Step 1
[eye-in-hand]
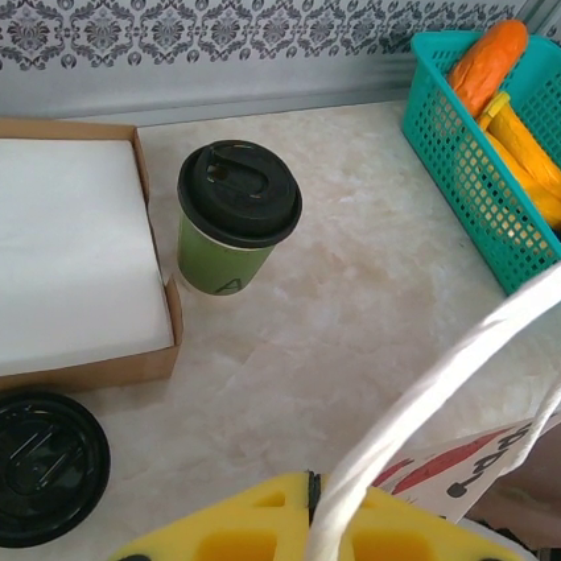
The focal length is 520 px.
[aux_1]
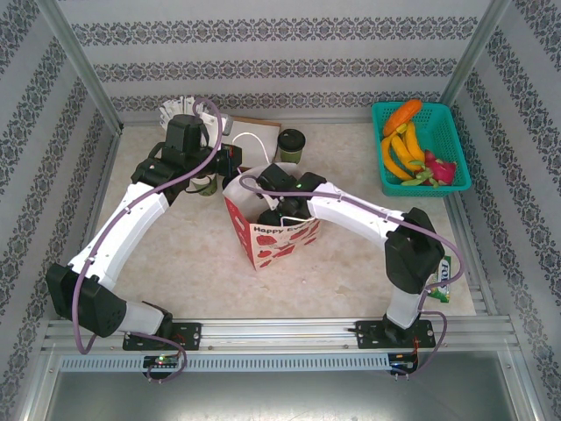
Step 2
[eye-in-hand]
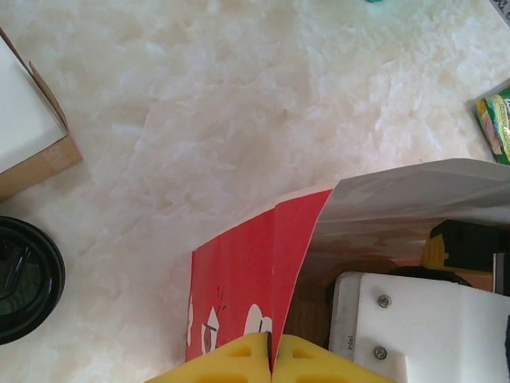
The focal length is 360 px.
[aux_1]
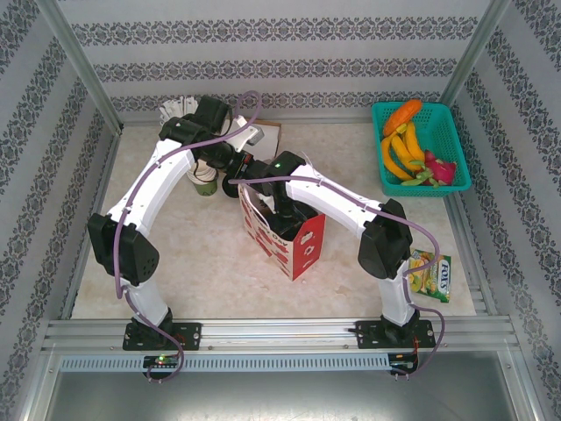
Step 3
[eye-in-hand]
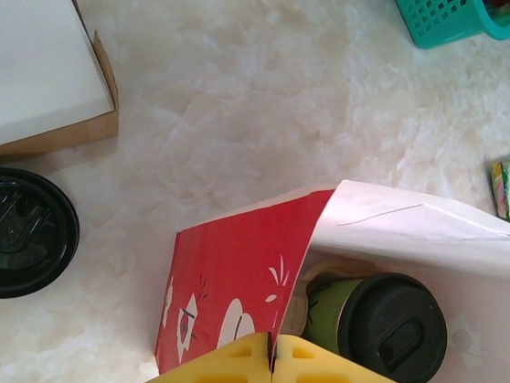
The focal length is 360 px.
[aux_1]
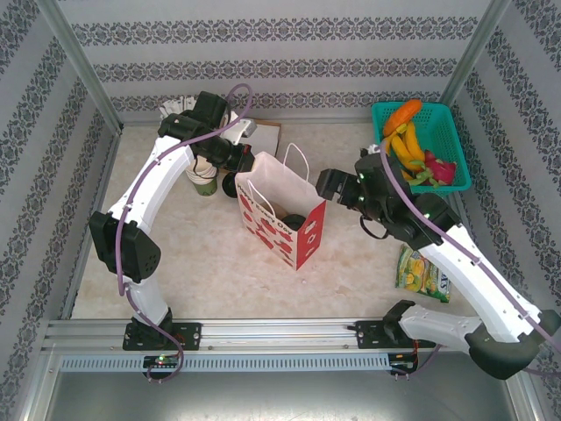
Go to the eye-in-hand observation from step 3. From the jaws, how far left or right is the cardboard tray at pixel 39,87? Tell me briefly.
Something like 6.4 inches to the left.
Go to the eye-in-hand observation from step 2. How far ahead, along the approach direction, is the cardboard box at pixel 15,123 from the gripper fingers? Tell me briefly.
7.4 inches along the approach axis.
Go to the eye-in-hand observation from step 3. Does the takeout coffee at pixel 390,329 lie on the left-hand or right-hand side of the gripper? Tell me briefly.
Hmm, right.
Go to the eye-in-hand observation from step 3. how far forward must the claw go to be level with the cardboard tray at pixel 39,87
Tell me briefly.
About 7.6 inches along the axis.
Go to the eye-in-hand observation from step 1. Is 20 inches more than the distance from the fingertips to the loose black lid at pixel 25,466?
Yes.
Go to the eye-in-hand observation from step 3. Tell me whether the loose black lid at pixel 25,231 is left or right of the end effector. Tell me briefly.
I'm going with left.
